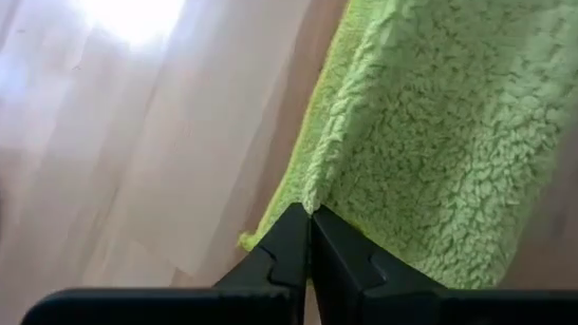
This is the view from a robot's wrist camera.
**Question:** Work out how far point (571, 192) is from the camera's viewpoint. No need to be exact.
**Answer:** 11cm

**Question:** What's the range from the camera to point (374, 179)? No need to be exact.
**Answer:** 12cm

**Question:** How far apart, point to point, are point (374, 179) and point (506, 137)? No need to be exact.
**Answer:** 4cm

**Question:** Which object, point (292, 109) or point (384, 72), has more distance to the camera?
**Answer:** Point (292, 109)

